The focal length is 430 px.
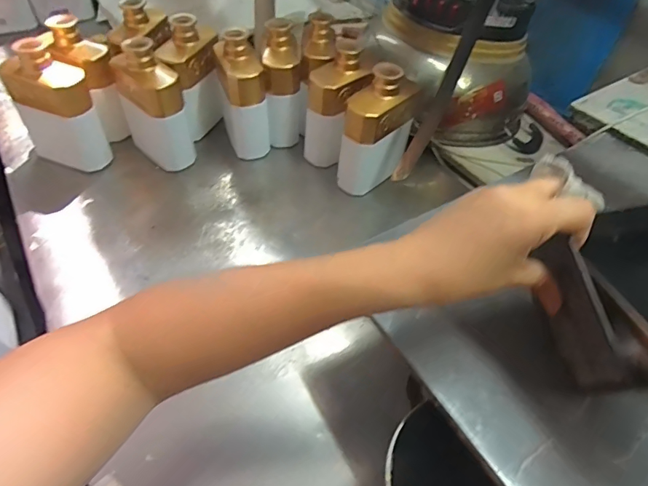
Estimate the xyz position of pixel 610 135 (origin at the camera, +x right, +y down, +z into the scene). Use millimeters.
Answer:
(342, -128, 519)

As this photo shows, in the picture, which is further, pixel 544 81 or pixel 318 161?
pixel 544 81

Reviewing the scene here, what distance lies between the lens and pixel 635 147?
1.660ft

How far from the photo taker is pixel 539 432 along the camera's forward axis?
299 millimetres

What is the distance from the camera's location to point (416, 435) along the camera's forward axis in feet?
1.206

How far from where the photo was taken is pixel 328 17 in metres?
0.611

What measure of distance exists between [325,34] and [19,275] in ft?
1.888

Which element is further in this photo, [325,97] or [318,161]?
[318,161]

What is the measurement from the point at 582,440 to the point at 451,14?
55.2 centimetres

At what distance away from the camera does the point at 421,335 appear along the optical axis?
35.2cm

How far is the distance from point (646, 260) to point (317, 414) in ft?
1.002

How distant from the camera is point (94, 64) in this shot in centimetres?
54.2

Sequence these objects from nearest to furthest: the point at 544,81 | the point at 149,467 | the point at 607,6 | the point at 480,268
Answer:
1. the point at 480,268
2. the point at 149,467
3. the point at 607,6
4. the point at 544,81

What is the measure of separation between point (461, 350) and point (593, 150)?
0.333 metres

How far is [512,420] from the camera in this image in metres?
0.304

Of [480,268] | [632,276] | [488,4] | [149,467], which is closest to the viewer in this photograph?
[480,268]

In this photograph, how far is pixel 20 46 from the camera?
0.460 metres

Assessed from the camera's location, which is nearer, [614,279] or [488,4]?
[614,279]

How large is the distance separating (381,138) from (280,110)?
16.1cm

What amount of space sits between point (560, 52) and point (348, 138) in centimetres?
48.9

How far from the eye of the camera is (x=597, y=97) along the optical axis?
56.1 cm

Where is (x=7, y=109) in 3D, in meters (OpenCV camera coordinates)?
(-0.453, -0.191, 0.623)

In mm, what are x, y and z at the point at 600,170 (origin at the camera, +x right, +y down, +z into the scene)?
(313, -82, 493)
